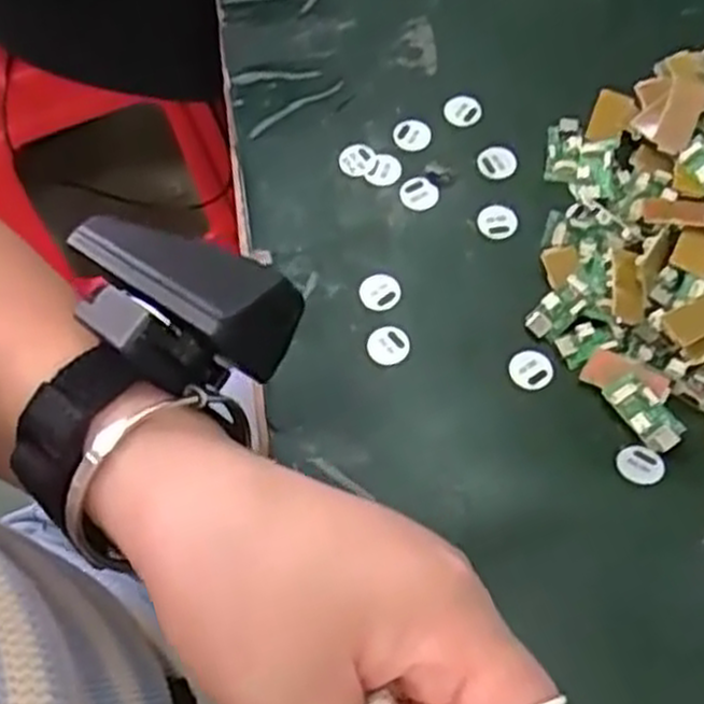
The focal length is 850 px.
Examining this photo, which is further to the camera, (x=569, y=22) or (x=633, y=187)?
(x=569, y=22)

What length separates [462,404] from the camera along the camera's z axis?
13.39 inches

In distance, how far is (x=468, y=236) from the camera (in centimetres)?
37.9

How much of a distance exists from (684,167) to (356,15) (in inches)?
7.16

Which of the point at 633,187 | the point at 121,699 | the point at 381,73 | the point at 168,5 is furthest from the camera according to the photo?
the point at 168,5

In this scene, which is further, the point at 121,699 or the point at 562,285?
the point at 562,285

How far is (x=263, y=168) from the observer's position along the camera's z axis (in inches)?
15.75

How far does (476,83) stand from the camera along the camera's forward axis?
419 mm

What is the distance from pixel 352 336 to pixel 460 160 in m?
0.106

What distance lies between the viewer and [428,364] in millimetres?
348

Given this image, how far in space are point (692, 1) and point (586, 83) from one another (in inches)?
3.13

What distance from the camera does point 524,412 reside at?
339 millimetres

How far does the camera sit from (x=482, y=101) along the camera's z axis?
0.413 metres

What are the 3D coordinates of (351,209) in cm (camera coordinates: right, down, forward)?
(0.0, -6.4, 38.6)

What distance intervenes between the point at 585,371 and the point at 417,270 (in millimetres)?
82

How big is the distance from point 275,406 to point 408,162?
0.136m

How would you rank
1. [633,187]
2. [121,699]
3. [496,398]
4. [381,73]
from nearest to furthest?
[121,699]
[496,398]
[633,187]
[381,73]

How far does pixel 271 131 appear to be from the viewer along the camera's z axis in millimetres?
406

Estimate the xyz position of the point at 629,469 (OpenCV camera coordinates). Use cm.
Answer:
(10.5, 4.5, 32.1)

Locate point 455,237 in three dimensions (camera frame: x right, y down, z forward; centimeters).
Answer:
(4.6, -5.1, 37.8)

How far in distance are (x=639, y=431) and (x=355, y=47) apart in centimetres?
23.6

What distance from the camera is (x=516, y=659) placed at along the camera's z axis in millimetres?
197

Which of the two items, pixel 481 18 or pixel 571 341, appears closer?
pixel 571 341
